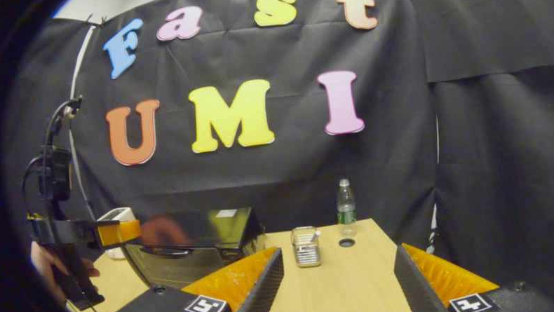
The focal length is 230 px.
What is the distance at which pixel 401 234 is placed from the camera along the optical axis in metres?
0.94

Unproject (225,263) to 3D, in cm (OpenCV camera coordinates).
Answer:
(-12.3, 24.8, 41.7)

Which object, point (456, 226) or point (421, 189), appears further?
point (421, 189)

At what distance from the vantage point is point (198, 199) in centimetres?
90.9

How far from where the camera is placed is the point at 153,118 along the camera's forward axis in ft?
2.92

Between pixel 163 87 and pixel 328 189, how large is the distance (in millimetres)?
902

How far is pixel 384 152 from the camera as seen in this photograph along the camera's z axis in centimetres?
92.1

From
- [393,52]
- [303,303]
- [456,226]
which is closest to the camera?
[303,303]

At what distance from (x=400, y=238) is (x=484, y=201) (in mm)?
507

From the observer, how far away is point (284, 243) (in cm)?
72.0

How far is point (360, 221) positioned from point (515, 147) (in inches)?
26.40

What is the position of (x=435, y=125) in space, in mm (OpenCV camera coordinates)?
(731, -177, 854)

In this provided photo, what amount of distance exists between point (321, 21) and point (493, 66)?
2.569ft

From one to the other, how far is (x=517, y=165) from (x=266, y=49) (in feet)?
3.65

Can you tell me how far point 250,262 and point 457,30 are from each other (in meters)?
1.11

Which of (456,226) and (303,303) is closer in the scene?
(303,303)

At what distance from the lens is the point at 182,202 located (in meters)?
0.91

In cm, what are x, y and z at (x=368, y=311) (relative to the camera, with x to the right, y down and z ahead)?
(16.8, 38.4, 34.4)

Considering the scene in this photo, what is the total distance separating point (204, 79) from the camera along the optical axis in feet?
2.94

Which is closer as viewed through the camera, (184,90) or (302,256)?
(302,256)

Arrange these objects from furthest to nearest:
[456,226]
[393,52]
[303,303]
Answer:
[393,52]
[456,226]
[303,303]

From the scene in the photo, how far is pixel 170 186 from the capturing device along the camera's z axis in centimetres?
90.7

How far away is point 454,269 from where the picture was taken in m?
0.07
